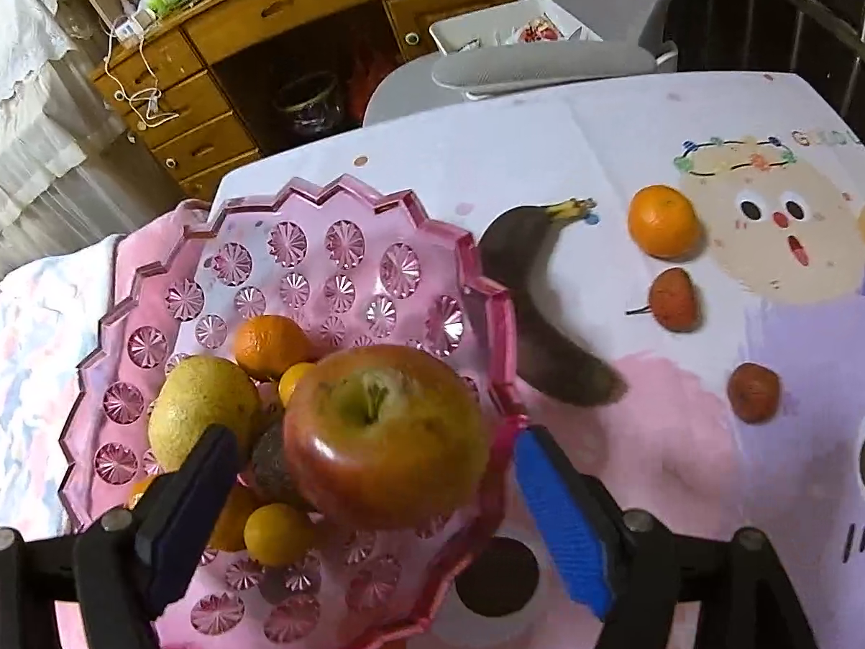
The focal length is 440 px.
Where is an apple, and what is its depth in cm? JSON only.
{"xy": [386, 436], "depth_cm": 12.2}
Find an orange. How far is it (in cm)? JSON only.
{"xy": [663, 220], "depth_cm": 21.1}
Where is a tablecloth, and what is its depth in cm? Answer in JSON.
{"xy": [591, 141], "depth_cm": 29.7}
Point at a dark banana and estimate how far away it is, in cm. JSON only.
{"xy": [557, 362], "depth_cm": 20.4}
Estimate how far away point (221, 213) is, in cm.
27.7
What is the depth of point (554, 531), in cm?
8.3
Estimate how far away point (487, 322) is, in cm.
17.8
